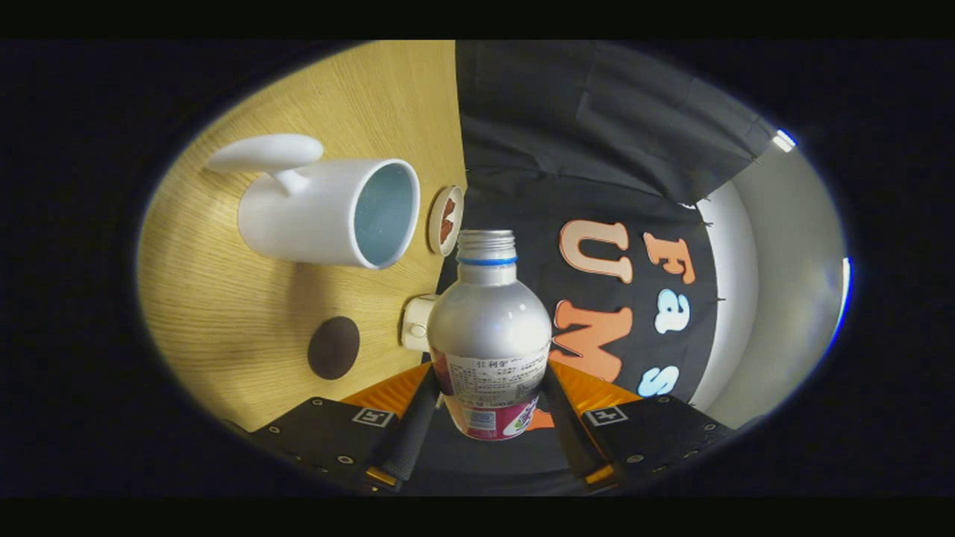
To grasp the bottle, the gripper must open about 60mm.
Taking depth into account, the bottle at (489, 321) and the white cup at (349, 191) are 87mm apart.
